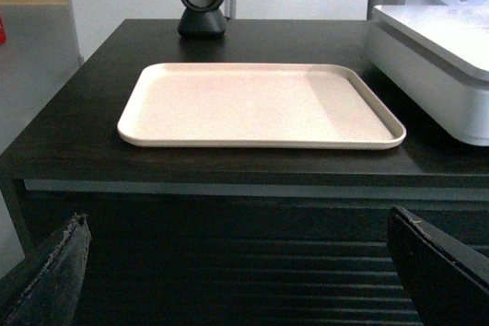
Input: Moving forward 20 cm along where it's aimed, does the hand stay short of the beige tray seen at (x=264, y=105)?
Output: yes
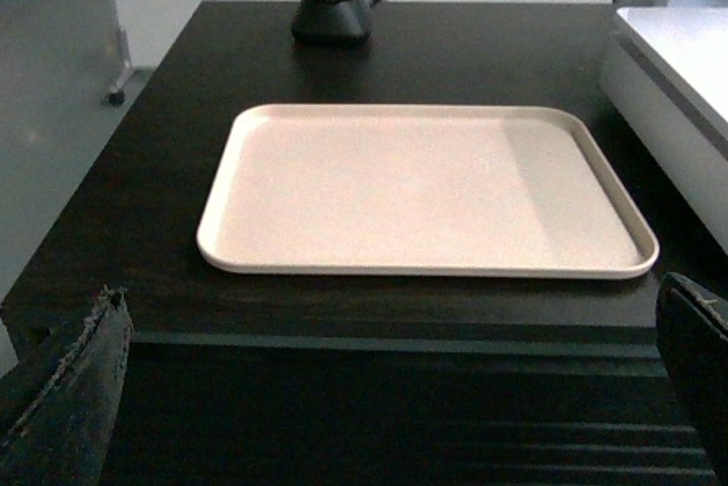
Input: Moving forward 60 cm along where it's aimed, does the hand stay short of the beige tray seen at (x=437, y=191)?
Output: no
